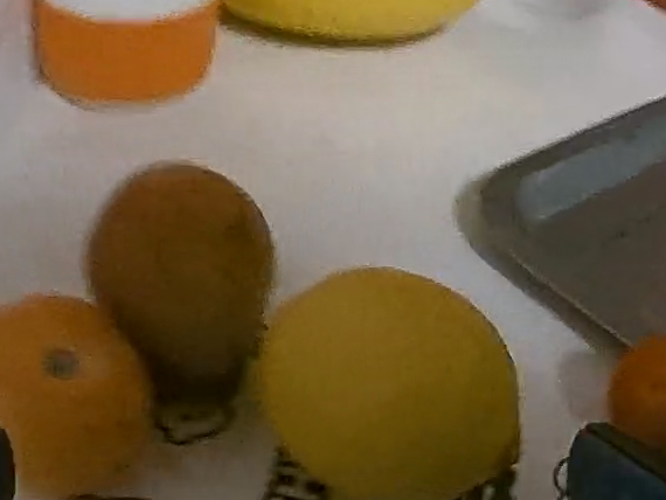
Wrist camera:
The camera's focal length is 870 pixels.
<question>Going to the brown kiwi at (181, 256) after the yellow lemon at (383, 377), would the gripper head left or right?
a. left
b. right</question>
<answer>a.</answer>
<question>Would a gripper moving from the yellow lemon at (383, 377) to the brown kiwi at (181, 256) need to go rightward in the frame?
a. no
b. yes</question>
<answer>a.</answer>
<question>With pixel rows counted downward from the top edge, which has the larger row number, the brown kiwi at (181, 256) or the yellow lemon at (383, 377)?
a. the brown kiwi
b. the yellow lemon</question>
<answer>b.</answer>
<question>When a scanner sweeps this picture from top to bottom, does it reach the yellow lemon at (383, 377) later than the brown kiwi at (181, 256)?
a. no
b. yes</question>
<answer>b.</answer>
